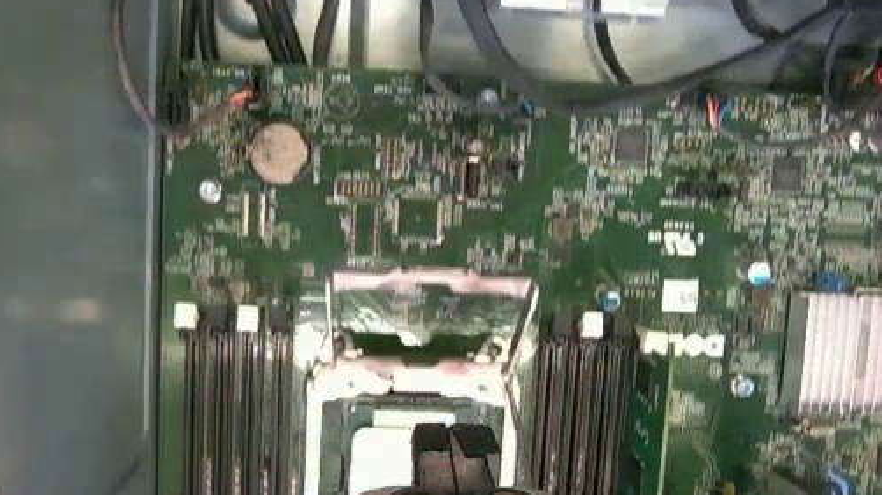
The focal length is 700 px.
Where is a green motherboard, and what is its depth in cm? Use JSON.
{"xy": [663, 225], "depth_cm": 25.2}
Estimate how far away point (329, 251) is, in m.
0.248
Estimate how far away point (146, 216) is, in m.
0.237
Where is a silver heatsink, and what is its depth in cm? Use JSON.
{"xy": [854, 344], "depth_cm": 25.0}
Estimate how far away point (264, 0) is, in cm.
24.8
